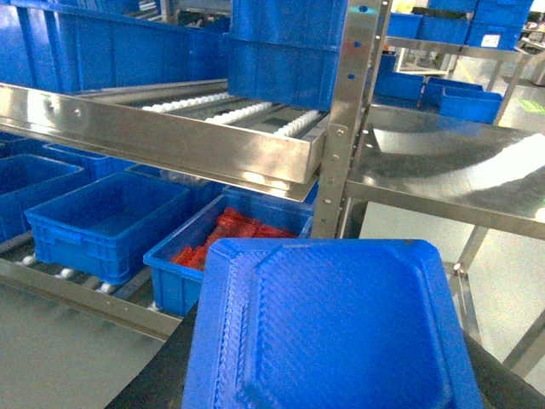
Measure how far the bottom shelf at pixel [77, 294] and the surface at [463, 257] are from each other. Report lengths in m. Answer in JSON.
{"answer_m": 1.381}

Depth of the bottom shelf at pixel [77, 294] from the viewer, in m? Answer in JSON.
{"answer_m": 0.967}

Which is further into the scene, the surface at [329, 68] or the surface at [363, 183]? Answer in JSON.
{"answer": "surface at [329, 68]"}

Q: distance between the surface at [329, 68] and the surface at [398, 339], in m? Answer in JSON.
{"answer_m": 0.939}

